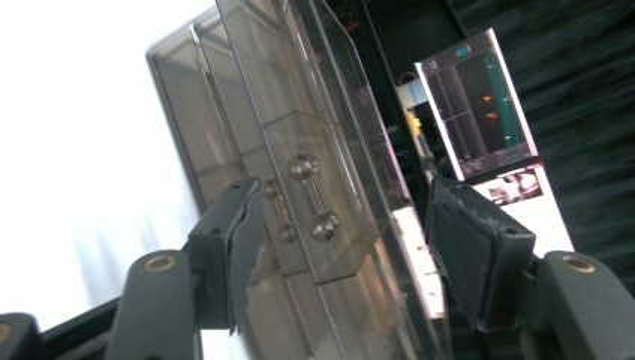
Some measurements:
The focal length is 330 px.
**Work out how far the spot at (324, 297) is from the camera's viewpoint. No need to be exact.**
17 cm

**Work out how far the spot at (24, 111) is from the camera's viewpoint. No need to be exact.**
12 cm

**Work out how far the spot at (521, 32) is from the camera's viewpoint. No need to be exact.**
174 cm

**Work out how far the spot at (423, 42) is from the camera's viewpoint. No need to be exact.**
182 cm

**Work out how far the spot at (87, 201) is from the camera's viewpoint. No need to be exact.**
14 cm

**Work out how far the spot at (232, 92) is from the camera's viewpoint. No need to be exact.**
18 cm

